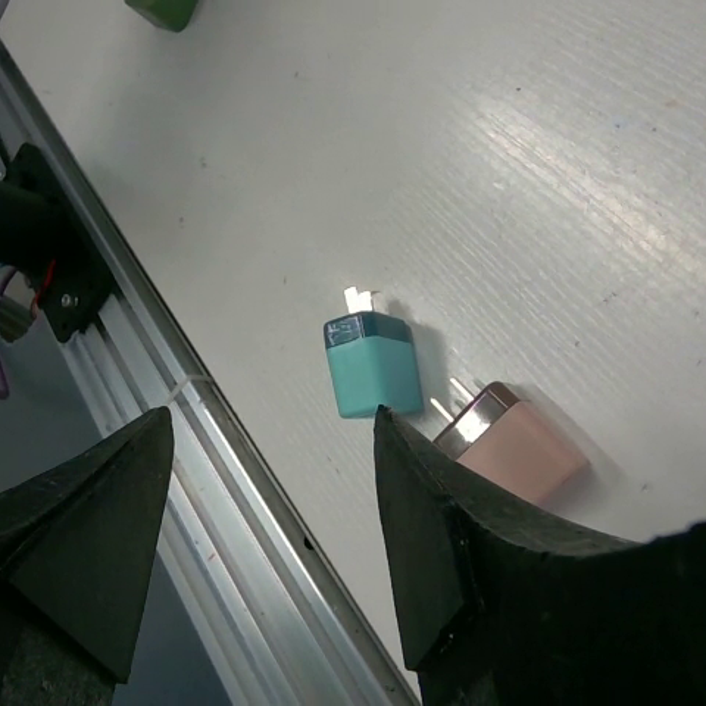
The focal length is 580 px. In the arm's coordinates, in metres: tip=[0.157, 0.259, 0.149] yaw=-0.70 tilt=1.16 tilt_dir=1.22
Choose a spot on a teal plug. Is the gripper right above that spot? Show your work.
Teal plug: at (369, 344)
Spot straight below the gripper: (451, 431)
Error right in the image ~ -0.029 m
Error up in the image ~ 0.038 m
Image right, in the arm's axes = (cos(yaw), sin(yaw)) = (cos(-0.70), sin(-0.70)) = (0.765, -0.644)
Image up, in the arm's axes = (-sin(yaw), cos(yaw)) = (0.644, 0.765)
Move = error right * image right + error up * image up = -0.029 * (0.765, -0.644) + 0.038 * (0.644, 0.765) = (0.002, 0.048) m
Target = tip + move = (0.157, 0.259) + (0.002, 0.048) = (0.159, 0.307) m
Length of the move = sqrt(0.002**2 + 0.048**2) = 0.048 m
Lined up (within 0.02 m)? 0.048 >= 0.02, so no
